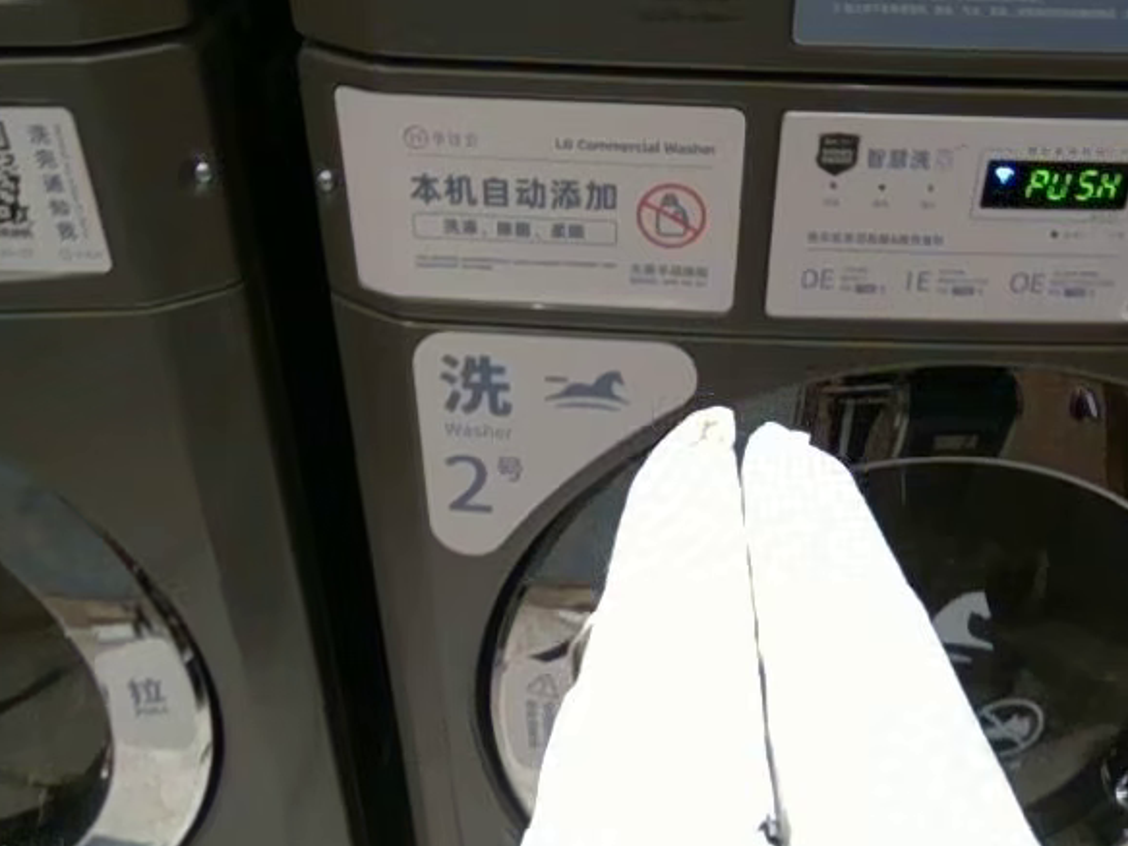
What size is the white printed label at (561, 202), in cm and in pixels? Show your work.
Physical span ≈ 18.8 cm
Endpoints: (347, 191), (738, 212)
Span in pixels = √((738 − 347)² + (212 − 191)²) = 392 px
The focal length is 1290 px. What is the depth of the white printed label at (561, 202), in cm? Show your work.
Depth = focal length × physical span ÷ span in pixels = 1290 × 18.8 ÷ 392 = 61.9 cm
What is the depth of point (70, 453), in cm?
72.3
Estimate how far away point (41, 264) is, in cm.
64.6
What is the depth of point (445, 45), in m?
0.56
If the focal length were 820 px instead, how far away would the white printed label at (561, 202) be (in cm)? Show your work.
Depth = focal length × physical span ÷ span in pixels = 820 × 18.8 ÷ 392 = 39.3 cm
